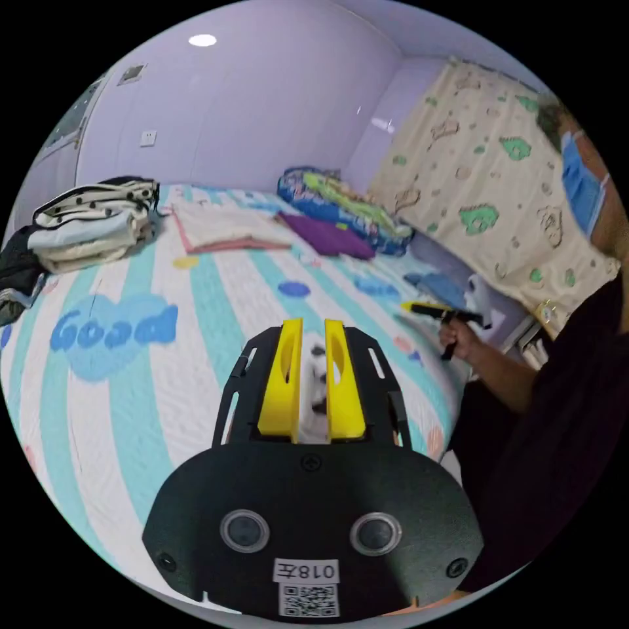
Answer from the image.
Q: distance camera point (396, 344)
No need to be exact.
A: 47 centimeters
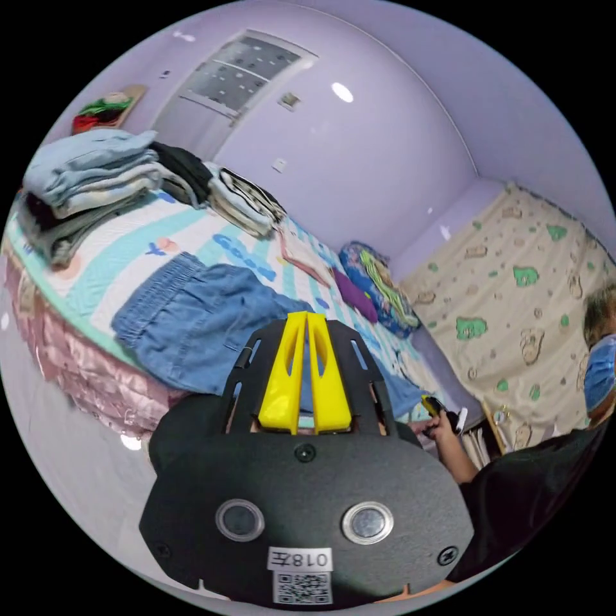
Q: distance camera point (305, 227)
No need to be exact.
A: 207 centimeters
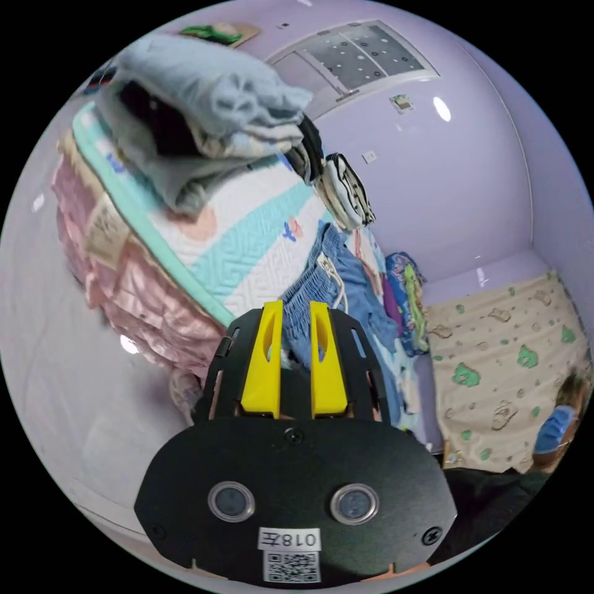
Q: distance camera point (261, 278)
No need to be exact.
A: 30 centimeters
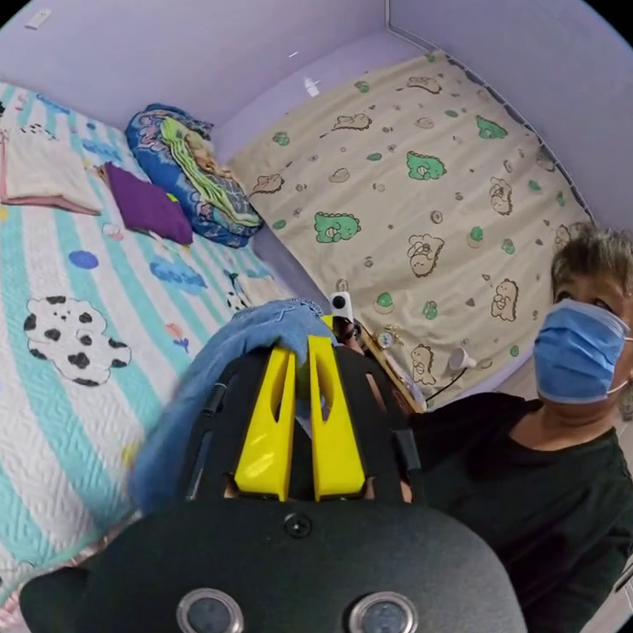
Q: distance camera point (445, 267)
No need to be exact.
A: 156 centimeters
